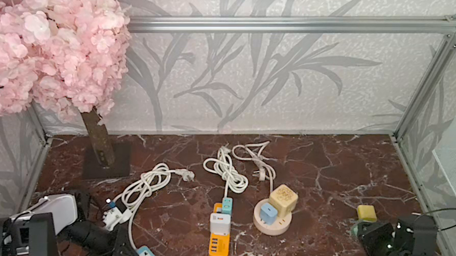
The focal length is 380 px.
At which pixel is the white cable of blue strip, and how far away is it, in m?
(156, 178), 1.093 m
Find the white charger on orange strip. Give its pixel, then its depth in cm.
(220, 222), 93.5 cm
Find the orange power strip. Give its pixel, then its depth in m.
(219, 246), 0.943 m
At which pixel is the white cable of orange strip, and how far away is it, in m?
(236, 183), 1.069 m
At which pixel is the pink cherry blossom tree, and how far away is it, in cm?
(46, 35), 59.1 cm
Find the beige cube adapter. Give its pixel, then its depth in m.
(285, 200), 0.962 m
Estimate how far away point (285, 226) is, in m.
0.992
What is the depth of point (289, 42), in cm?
102.8
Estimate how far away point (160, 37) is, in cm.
101.5
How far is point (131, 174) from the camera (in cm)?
112.6
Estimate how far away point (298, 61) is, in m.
1.077
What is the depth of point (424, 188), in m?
1.147
